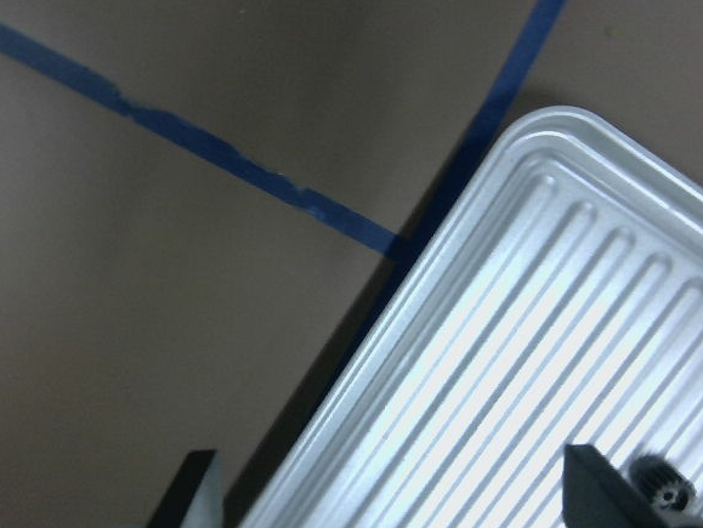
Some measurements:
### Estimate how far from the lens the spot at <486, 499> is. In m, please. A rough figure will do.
0.25 meters.

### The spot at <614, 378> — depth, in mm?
245 millimeters.

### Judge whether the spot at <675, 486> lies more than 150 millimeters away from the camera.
Yes.

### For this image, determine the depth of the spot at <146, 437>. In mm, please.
242 millimeters.

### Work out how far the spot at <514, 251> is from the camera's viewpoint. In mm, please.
232 millimeters.

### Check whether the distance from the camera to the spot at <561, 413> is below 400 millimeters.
Yes.

